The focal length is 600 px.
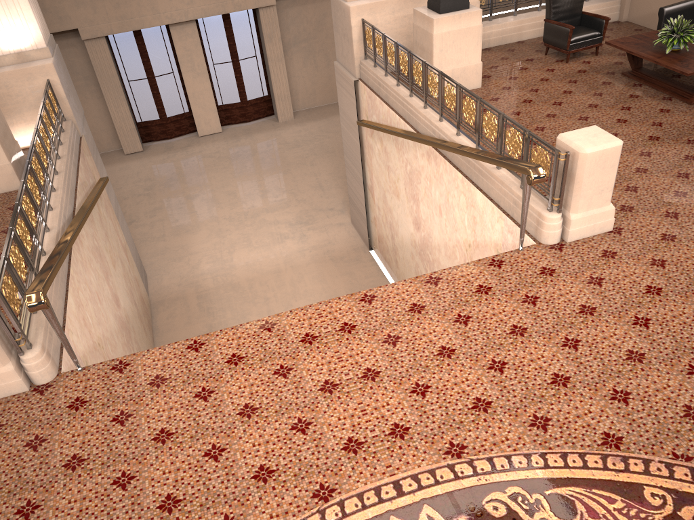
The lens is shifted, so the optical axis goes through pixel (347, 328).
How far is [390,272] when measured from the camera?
998 centimetres

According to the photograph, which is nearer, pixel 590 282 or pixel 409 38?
pixel 590 282

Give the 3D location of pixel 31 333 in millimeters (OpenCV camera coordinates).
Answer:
(-2361, 37, 4469)

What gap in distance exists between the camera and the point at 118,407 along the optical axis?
4.14 meters

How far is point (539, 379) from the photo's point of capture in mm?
3951

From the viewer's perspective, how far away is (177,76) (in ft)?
48.3

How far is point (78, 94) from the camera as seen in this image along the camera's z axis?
14.4 m

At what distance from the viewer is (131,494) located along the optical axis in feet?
11.7

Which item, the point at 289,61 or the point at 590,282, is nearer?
the point at 590,282

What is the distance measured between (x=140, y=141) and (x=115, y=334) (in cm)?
995

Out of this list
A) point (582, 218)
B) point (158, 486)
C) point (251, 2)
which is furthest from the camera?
point (251, 2)

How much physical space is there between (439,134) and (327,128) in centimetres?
908

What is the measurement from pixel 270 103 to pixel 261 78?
692mm

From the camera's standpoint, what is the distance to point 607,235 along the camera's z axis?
16.8 ft

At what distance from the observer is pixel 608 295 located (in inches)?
178

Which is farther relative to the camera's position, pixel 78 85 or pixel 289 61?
pixel 289 61

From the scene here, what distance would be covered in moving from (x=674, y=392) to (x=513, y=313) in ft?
3.96

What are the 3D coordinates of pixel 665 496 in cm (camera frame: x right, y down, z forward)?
(172, 91, 323)

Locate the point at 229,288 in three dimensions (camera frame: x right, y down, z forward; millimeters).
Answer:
(-2018, -694, 10249)

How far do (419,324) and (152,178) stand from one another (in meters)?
11.2

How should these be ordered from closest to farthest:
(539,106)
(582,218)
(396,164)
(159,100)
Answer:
(582,218)
(539,106)
(396,164)
(159,100)

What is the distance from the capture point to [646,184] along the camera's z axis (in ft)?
18.7

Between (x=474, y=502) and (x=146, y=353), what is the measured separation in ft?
8.78
